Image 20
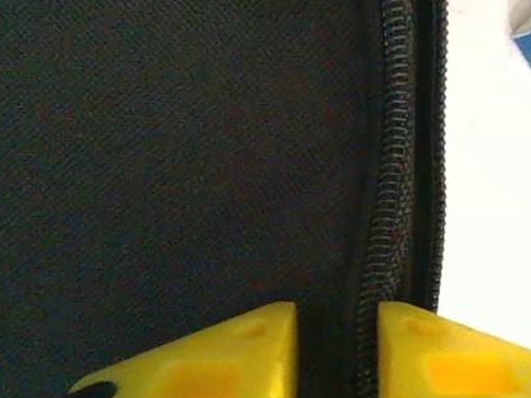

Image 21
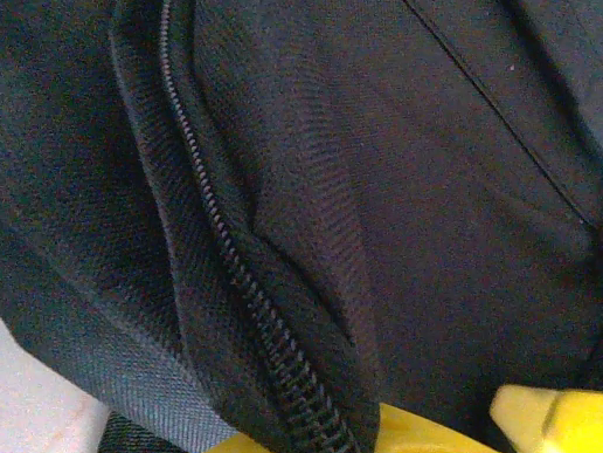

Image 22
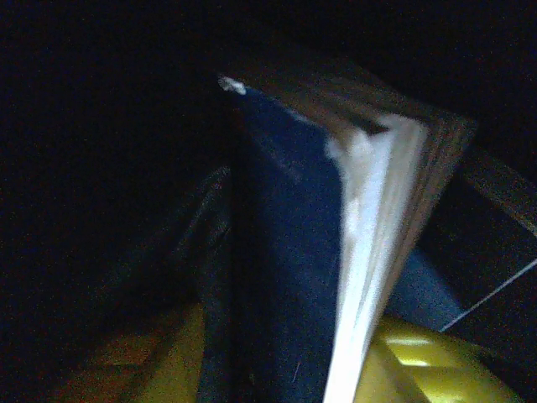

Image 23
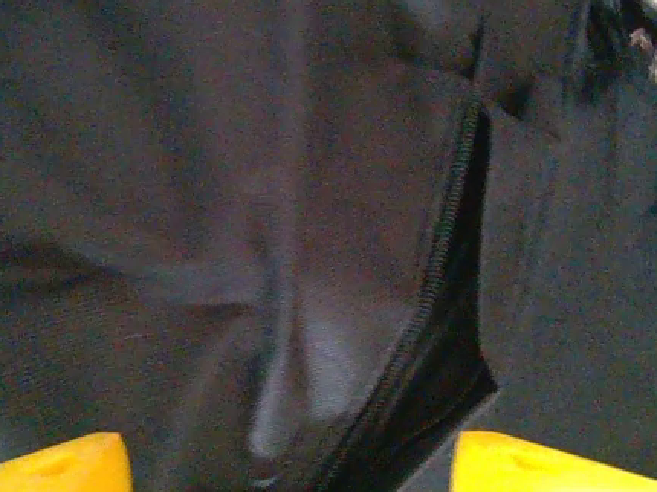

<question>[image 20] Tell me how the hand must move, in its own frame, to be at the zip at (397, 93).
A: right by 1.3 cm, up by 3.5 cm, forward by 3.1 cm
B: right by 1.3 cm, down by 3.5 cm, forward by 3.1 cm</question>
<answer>A</answer>
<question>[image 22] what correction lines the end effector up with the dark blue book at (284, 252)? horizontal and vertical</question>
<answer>right by 0.4 cm, up by 1.5 cm</answer>
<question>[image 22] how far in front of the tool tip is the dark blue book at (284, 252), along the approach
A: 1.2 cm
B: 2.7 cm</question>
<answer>A</answer>
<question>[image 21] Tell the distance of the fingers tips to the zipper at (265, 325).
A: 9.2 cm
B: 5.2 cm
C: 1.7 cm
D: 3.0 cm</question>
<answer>D</answer>
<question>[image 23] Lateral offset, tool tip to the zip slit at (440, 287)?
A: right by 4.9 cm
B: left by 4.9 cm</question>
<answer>A</answer>
